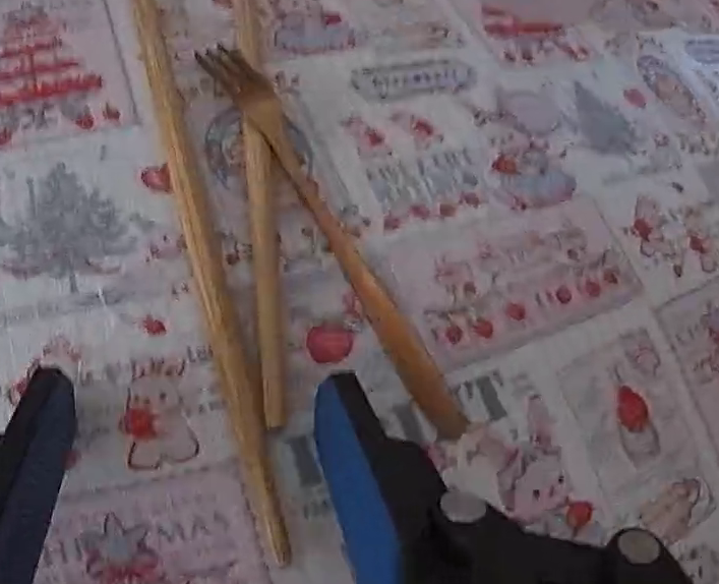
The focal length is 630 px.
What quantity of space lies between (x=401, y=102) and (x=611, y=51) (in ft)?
0.359

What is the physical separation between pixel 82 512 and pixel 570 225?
0.479ft

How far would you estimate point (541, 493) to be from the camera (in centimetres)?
13.7

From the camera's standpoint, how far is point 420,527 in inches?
3.21

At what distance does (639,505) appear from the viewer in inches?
5.55

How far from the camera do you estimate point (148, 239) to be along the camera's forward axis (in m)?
0.142

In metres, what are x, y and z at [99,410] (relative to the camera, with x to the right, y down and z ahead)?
(-0.053, 0.026, 0.121)

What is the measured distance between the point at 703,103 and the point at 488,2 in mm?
103

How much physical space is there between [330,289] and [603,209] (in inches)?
3.68

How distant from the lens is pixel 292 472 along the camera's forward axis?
126 millimetres

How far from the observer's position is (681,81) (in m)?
0.231

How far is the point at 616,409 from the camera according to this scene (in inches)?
5.97

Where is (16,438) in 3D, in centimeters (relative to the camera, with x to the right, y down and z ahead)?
(-5.1, 2.4, 8.4)

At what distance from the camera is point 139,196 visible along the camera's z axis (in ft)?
0.481

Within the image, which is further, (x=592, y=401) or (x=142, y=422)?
(x=592, y=401)

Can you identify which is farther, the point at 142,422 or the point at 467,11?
the point at 467,11

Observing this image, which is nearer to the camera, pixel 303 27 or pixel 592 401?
pixel 592 401

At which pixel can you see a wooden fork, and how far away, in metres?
(384, 315), 0.145 metres
